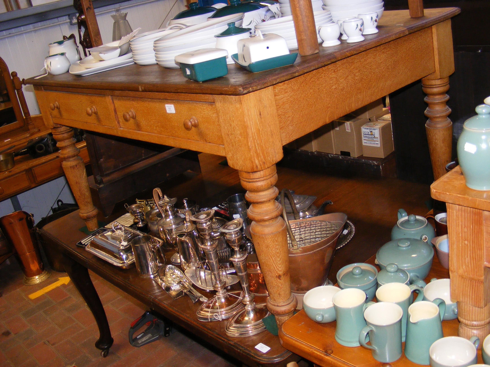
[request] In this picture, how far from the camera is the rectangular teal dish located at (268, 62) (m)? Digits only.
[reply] 1.8
